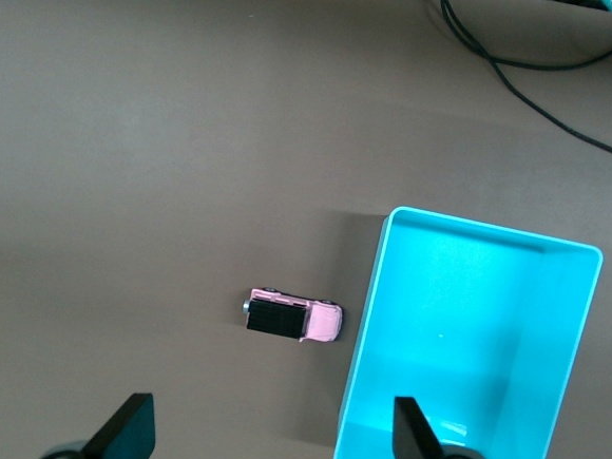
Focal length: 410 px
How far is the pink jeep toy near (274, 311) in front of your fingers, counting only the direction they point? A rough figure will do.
34 cm
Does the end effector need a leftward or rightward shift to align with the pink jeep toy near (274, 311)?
Left
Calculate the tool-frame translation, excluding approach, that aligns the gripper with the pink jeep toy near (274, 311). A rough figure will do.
Left 2 cm, down 5 cm
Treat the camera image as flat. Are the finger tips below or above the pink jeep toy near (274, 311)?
Below
